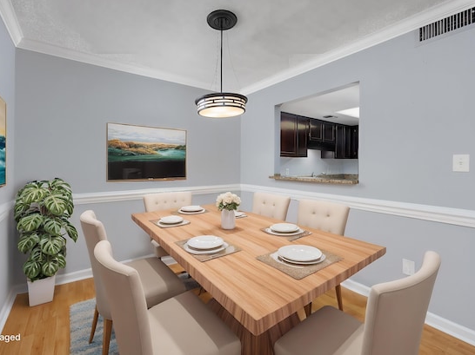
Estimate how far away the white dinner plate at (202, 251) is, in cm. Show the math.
Edges: (183, 247), (227, 247)
Actual size ≈ 25.8 cm
Apparent size = 227 - 183 = 44 px
Focal length ≈ 230 px
Distance = focal length * actual size / apparent size = 230 * 25.8 / 44 = 134.9 cm
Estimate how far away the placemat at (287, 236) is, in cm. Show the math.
Edges: (261, 231), (311, 233)
Actual size ≈ 35.4 cm
Apparent size = sqrt((311 - 261)^2 + (233 - 231)^2) = 50 px
Distance = focal length * actual size / apparent size = 230 * 35.4 / 50 = 162.8 cm
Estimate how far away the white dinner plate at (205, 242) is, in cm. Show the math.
Edges: (186, 242), (224, 242)
Actual size ≈ 23.5 cm
Apparent size = 224 - 186 = 38 px
Distance = focal length * actual size / apparent size = 230 * 23.5 / 38 = 142.2 cm
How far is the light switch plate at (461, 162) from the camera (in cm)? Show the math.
Edges: (461, 154), (461, 172)
Actual size ≈ 14.0 cm
Apparent size = 172 - 154 = 18 px
Distance = focal length * actual size / apparent size = 230 * 14.0 / 18 = 178.9 cm
